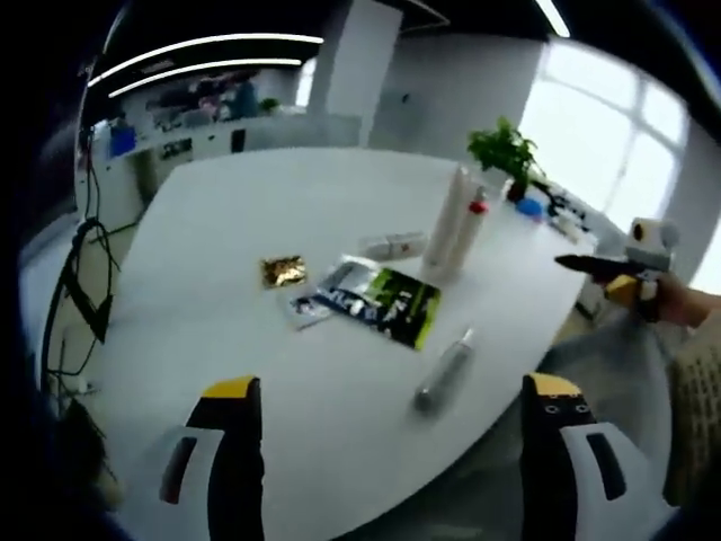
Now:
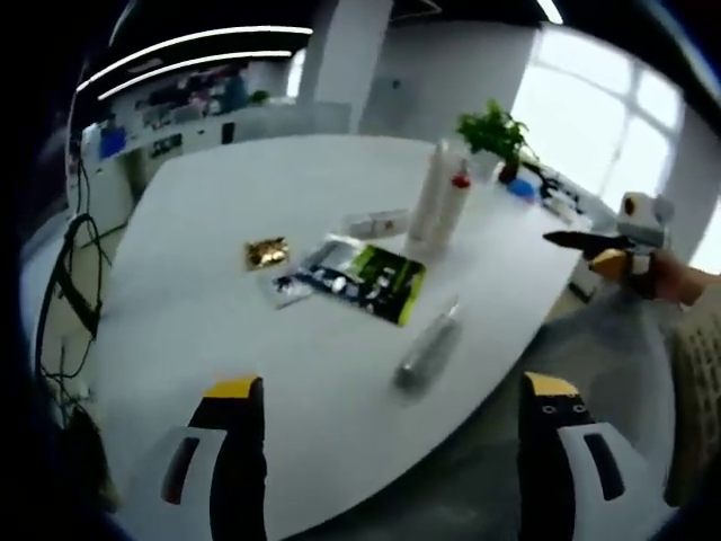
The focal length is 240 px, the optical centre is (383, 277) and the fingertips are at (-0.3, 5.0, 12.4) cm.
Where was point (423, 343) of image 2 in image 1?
[439, 368]
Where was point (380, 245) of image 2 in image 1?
[395, 267]
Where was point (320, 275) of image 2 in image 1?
[338, 297]
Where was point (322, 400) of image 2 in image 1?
[340, 422]
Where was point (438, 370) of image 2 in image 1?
[453, 395]
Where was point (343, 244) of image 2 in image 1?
[359, 265]
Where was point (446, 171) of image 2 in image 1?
[464, 198]
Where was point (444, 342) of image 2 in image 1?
[459, 368]
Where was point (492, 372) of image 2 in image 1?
[503, 396]
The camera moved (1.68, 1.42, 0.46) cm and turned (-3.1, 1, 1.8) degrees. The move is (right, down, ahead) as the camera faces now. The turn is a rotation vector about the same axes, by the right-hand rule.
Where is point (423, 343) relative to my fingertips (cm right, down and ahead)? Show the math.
Same point in image 1: (439, 368)
Lens distortion: too large to triangulate
Depth ~ 21.7 cm
Right of the camera ~ 3.7 cm
Down from the camera ~ 6.2 cm
Offset = (right, down, depth) - fingertips = (3.7, 6.2, 21.7) - (-0.3, 5.0, 12.4) = (4.0, 1.2, 9.3) cm
Between the fingers? no
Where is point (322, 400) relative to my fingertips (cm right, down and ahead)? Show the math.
Same point in image 1: (340, 422)
Lens distortion: too large to triangulate
Depth ~ 18.4 cm
Right of the camera ~ -5.3 cm
Down from the camera ~ 10.7 cm
Offset = (right, down, depth) - fingertips = (-5.3, 10.7, 18.4) - (-0.3, 5.0, 12.4) = (-5.0, 5.7, 6.0) cm
Between the fingers? no
